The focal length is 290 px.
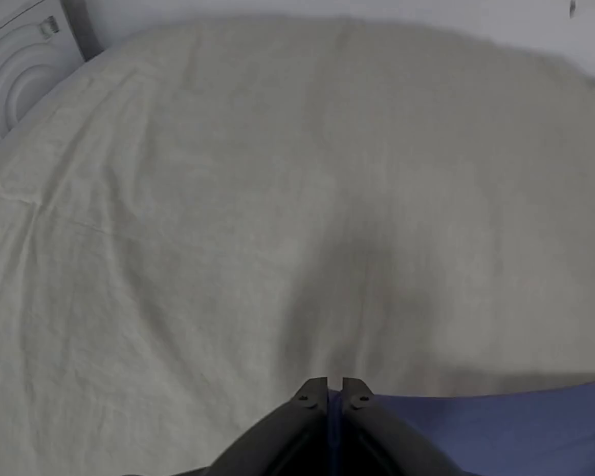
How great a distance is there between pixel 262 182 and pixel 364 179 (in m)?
0.086

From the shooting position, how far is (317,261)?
199mm

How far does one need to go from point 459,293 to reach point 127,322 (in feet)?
0.787

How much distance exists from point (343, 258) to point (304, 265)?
27mm

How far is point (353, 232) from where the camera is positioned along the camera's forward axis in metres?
0.209

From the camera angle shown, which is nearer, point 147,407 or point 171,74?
point 147,407

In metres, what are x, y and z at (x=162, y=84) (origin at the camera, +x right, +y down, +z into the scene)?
(-0.226, -0.250, 0.407)

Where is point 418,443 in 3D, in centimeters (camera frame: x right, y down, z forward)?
(3.1, 5.5, 6.0)

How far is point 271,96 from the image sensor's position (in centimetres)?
33.1

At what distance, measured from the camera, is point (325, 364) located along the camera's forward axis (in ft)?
0.531

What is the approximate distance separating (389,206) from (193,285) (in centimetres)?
15.9

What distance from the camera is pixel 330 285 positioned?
0.621 feet

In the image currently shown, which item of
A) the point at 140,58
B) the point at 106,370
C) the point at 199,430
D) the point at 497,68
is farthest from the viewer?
the point at 140,58

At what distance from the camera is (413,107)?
0.299 meters

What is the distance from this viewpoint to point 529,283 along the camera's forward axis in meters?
0.171

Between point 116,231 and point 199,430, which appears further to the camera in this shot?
point 116,231

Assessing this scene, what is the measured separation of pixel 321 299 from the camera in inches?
7.26

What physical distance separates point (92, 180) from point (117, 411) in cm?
25.2

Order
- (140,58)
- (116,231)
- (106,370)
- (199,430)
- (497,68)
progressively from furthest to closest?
1. (140,58)
2. (497,68)
3. (116,231)
4. (106,370)
5. (199,430)

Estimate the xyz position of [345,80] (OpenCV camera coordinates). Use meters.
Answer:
(0.058, -0.210, 0.345)

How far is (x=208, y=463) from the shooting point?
13.4 centimetres

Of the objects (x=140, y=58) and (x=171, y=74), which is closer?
(x=171, y=74)

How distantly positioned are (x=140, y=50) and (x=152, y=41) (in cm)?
7.8
